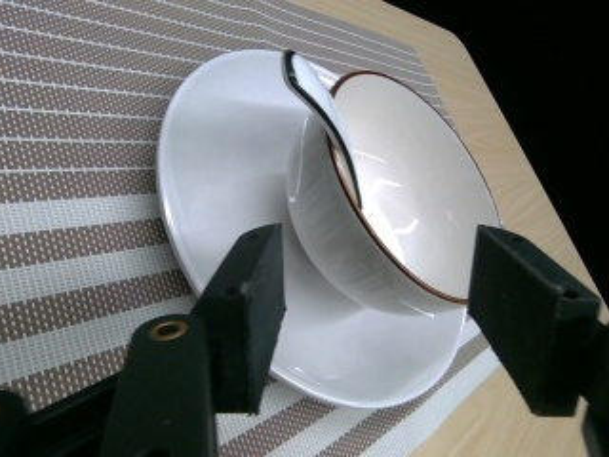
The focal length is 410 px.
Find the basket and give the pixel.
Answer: I can't see the basket here.
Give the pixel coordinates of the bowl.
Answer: 387,218
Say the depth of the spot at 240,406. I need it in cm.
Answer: 7.8cm.
